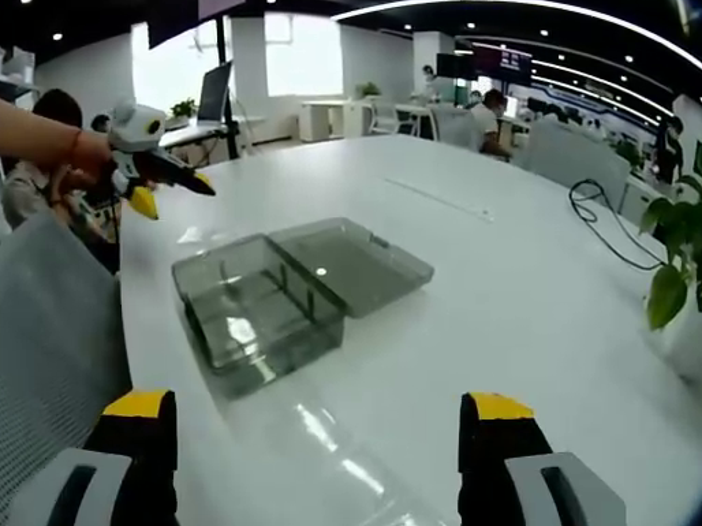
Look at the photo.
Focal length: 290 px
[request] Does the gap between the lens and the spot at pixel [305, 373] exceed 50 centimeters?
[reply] Nope.
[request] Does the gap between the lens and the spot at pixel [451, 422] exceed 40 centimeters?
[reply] Nope.
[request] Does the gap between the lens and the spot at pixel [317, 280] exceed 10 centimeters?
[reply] Yep.
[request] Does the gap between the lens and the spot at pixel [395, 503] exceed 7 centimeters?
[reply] Yep.
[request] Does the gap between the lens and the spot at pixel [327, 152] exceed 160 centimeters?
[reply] Nope.
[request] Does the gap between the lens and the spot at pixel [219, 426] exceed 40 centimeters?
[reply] Nope.
